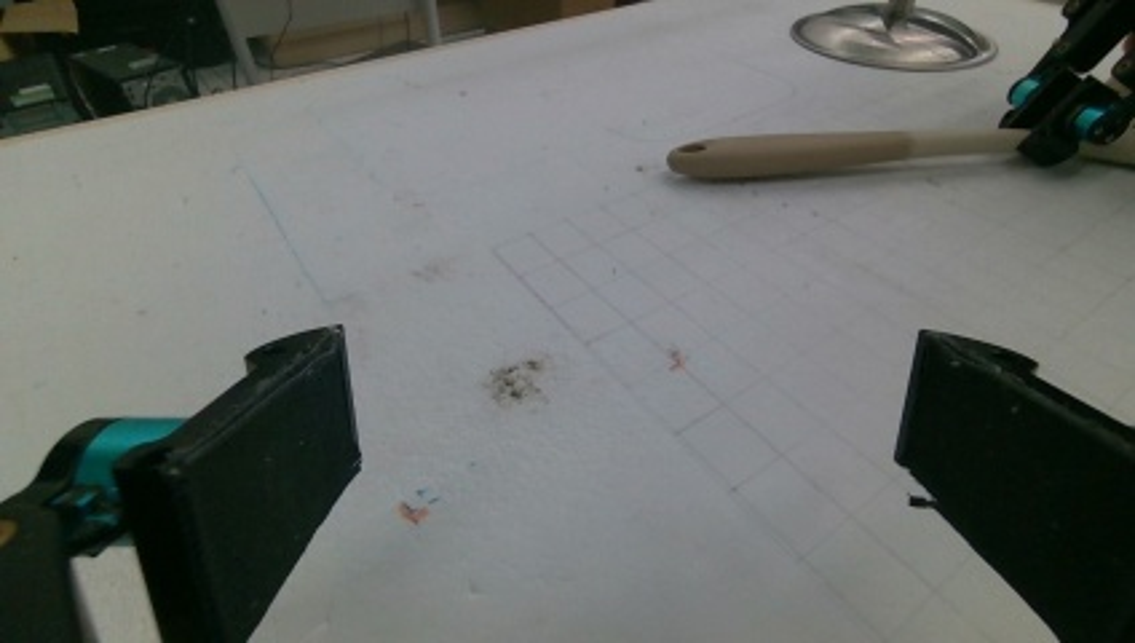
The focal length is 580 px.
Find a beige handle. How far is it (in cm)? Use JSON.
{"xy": [777, 154], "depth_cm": 28.4}
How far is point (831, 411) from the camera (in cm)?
18.5
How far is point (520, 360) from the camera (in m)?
0.20
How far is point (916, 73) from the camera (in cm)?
40.5
